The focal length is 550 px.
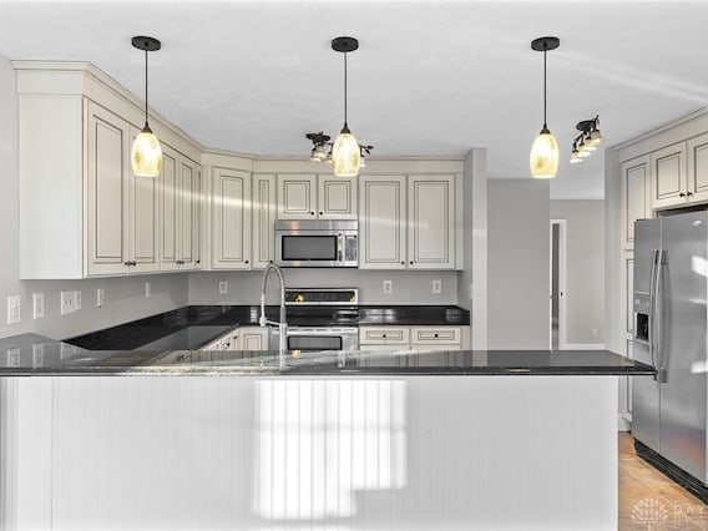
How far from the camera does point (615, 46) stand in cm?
235

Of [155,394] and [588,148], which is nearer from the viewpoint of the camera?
[155,394]

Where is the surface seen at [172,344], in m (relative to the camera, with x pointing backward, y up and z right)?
(-3.33, -0.47, -1.08)

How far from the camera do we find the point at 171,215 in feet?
12.8

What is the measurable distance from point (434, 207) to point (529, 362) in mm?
2972

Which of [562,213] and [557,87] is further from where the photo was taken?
[562,213]

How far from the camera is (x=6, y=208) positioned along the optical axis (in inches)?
99.3

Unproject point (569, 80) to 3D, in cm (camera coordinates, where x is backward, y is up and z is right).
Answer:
(-278, 94, 109)

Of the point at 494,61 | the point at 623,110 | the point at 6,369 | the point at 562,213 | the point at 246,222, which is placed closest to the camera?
the point at 6,369

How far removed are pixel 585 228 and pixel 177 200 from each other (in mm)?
6242

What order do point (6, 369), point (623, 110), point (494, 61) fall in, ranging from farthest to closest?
point (623, 110), point (494, 61), point (6, 369)

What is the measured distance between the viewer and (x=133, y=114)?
316 cm

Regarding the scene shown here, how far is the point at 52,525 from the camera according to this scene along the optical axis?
2.07 m

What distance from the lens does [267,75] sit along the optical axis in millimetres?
2768

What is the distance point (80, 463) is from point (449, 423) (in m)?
1.37

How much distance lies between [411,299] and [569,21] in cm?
344

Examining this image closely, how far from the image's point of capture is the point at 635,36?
2.24m

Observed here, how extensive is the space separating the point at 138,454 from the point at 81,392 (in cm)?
31

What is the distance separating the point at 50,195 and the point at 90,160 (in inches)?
9.5

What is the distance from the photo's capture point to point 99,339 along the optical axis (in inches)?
133

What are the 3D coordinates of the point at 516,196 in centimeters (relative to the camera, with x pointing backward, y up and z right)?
(-631, 79, 187)

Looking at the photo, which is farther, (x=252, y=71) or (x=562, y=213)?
(x=562, y=213)

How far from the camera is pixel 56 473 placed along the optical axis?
2.07 meters
